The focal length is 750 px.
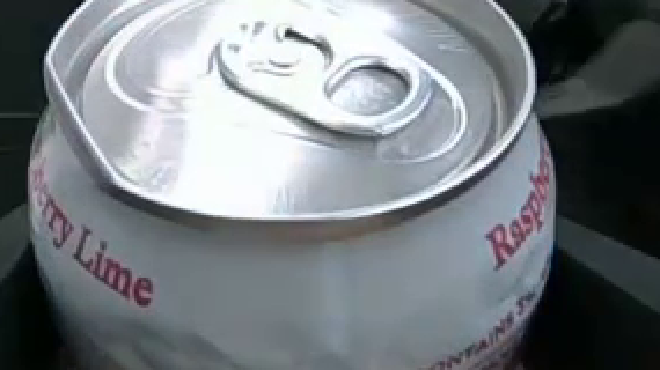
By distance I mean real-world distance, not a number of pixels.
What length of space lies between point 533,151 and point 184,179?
0.132 feet

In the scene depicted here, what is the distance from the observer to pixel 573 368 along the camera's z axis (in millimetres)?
95

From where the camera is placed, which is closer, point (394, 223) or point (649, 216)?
point (394, 223)

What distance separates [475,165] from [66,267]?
0.147 ft

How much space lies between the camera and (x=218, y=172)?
0.258ft

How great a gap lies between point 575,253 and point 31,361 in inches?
2.56

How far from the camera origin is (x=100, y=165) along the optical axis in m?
0.077

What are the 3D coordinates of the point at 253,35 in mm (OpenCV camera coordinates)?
(-9, -18, 90)

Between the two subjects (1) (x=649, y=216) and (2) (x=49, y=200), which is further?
(1) (x=649, y=216)

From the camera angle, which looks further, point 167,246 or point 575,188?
point 575,188

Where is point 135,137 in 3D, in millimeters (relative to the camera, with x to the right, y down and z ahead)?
(-21, -5, 80)

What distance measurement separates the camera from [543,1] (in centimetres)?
23.9

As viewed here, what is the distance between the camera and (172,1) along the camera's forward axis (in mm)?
94

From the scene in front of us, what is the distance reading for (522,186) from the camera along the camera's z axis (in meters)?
0.087

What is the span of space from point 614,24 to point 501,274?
0.544ft

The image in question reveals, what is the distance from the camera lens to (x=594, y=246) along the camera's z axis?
95mm

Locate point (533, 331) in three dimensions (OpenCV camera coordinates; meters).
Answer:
(0.025, 0.018, 0.101)

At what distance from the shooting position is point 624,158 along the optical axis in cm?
20.5

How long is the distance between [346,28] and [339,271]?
0.031 m

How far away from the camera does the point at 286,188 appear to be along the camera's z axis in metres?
0.078
